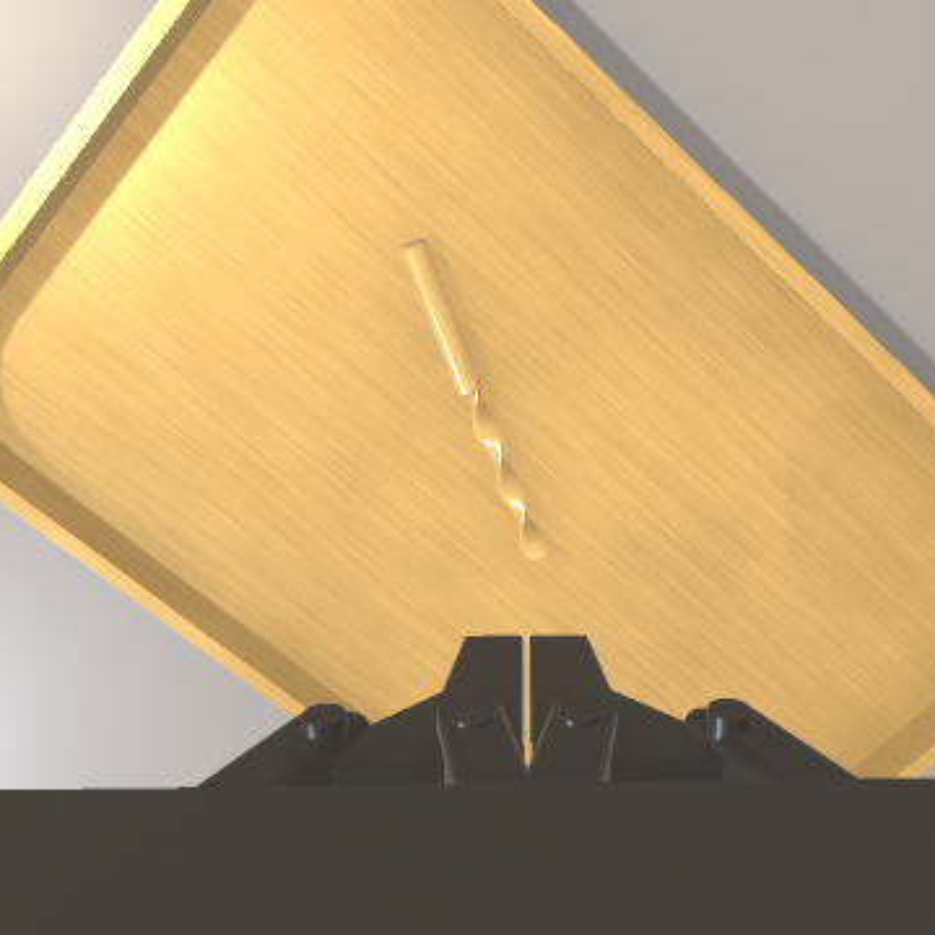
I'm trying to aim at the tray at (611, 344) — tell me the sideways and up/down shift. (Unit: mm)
19 to the right / 25 up

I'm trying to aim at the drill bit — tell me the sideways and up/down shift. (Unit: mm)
11 to the left / 16 up

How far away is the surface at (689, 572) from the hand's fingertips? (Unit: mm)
122

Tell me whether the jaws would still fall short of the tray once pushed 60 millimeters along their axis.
Yes

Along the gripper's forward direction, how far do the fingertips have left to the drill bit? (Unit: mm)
104

